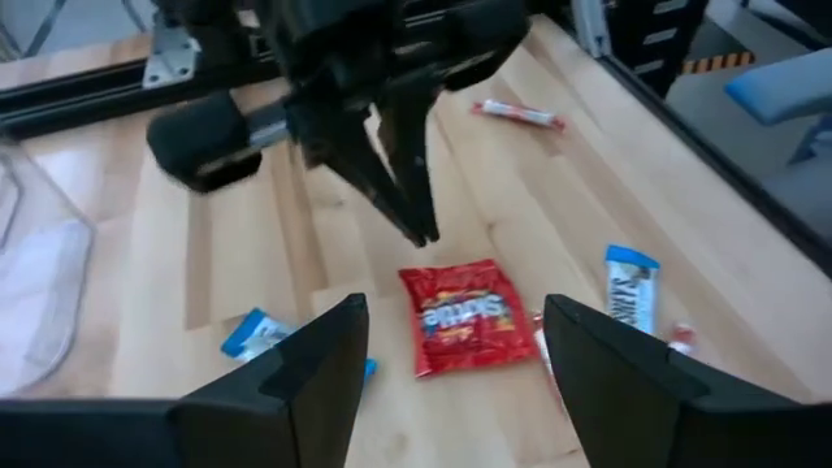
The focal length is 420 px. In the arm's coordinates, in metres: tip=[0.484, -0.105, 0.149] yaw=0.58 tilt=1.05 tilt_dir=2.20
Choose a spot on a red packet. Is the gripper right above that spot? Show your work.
Red packet: pixel (472, 330)
Going straight down, the gripper lands at: (463, 453)
Gap right in the picture ~ 0.009 m
Gap up in the picture ~ 0.066 m
Picture right, in the arm's axes = (cos(yaw), sin(yaw)) = (cos(0.58), sin(0.58)) = (0.836, 0.548)
Picture up, in the arm's axes = (-sin(yaw), cos(yaw)) = (-0.548, 0.836)
Move = gap right * picture right + gap up * picture up = 0.009 * (0.836, 0.548) + 0.066 * (-0.548, 0.836) = (-0.029, 0.060) m
New position = tip + move = (0.484, -0.105) + (-0.029, 0.060) = (0.455, -0.045) m
Length of the move = sqrt((-0.029)**2 + 0.060**2) = 0.067 m
Lined up (within 0.02 m)? 0.067 >= 0.02, so no
